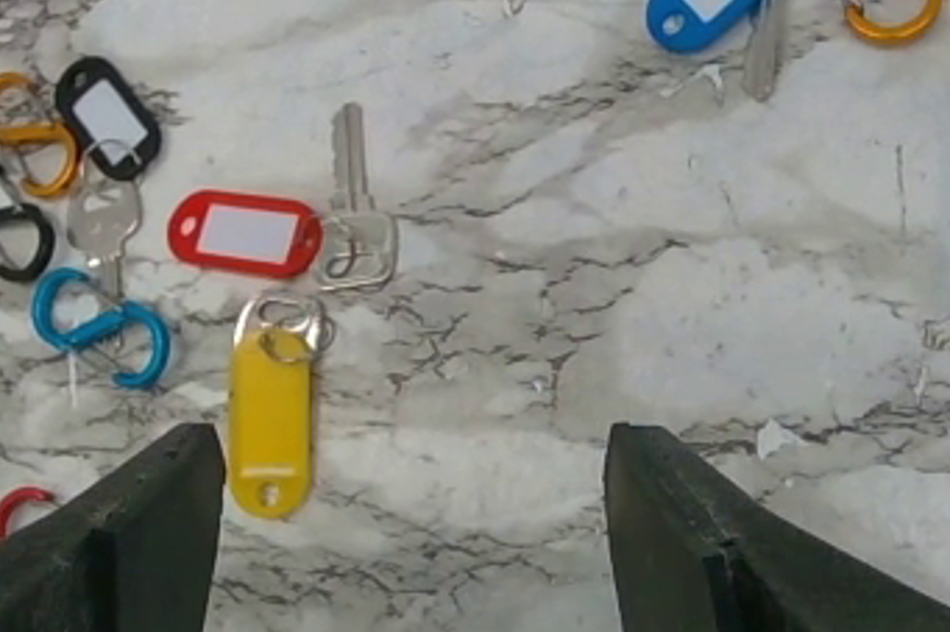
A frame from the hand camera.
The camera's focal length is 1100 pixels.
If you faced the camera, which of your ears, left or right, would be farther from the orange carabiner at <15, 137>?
Left
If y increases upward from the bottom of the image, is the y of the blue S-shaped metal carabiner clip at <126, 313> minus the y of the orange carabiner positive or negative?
Negative
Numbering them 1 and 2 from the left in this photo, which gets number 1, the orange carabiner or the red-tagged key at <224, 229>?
The orange carabiner
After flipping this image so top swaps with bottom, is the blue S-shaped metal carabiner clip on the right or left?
Left
